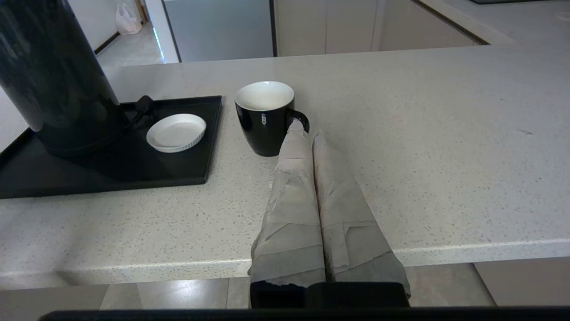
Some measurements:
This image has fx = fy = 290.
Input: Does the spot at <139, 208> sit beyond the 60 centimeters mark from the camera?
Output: no
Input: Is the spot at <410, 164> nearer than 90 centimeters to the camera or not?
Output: yes
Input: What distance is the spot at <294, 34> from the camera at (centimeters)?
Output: 167.3 centimeters
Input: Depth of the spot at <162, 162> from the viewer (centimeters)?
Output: 41.6 centimeters
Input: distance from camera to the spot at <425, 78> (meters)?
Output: 0.578 meters
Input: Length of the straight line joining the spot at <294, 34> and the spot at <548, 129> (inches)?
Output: 57.3 inches
